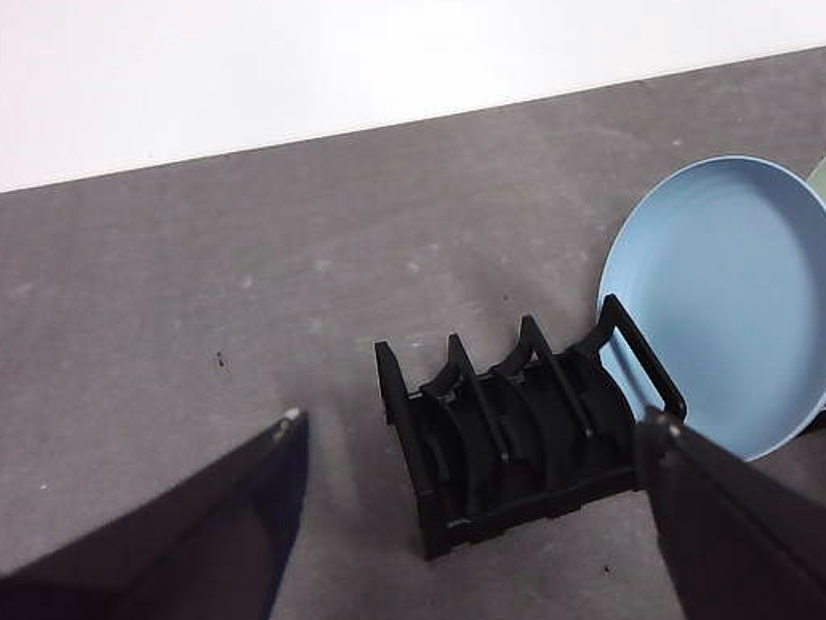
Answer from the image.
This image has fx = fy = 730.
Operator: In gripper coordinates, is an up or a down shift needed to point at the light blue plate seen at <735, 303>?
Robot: Down
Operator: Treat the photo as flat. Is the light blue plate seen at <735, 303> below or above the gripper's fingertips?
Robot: Above
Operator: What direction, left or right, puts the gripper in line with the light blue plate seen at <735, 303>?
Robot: Right
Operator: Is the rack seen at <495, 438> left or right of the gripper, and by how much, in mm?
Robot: Right by 12 mm
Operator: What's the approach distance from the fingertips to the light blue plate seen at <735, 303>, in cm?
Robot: 34.1 cm
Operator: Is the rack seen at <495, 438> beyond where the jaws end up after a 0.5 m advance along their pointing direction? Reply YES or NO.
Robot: NO
